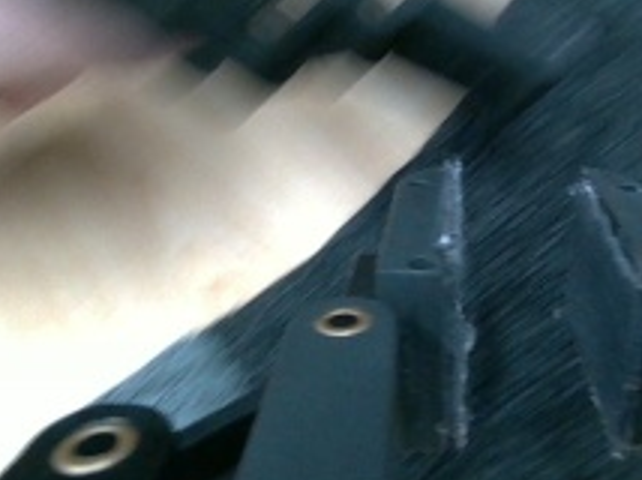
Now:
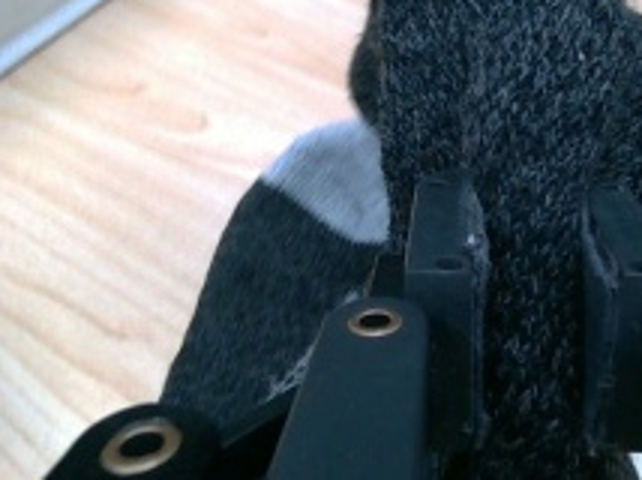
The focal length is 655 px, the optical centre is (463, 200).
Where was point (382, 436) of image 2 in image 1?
on the gripper
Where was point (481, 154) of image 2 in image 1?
moved
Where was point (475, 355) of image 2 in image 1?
on the gripper
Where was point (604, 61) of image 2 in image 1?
moved
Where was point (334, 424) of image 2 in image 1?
on the gripper
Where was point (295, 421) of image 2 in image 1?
on the gripper
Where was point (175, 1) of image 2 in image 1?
out of view
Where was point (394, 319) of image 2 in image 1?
on the gripper
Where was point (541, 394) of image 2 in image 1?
moved
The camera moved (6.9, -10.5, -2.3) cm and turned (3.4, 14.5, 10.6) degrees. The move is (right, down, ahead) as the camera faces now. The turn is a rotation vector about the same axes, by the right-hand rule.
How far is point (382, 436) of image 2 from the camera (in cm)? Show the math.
In image 1: it moves with the camera, so can't triangulate
Depth ≈ 5.4 cm
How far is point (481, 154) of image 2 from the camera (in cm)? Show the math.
In image 1: it moved, so can't triangulate
Depth ≈ 9.8 cm
